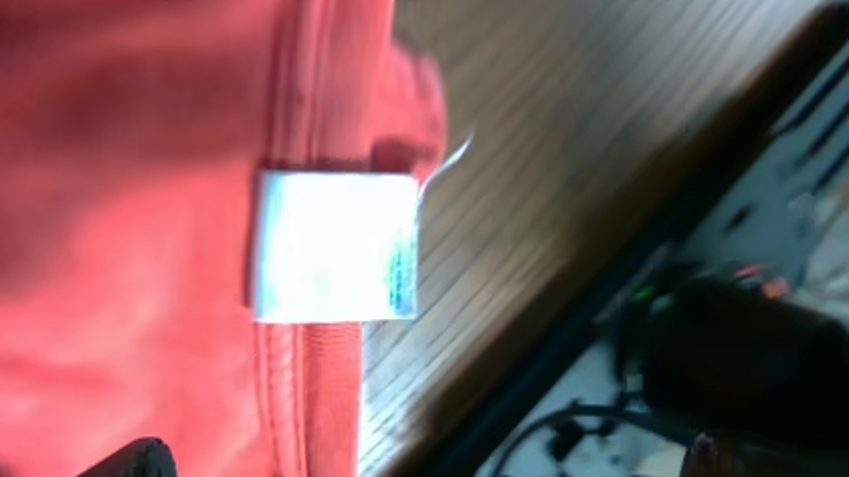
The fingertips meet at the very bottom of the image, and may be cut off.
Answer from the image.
Which way should the end effector shift to line up with the red fabric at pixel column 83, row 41, left or right?
Answer: left
by how far is the red fabric above or below the gripper axis in the wrist cam image
In cm, please.
Answer: up: 4.5 cm
Give the depth of the red fabric relative to the camera. In cm, please.
Answer: approximately 16.3 cm
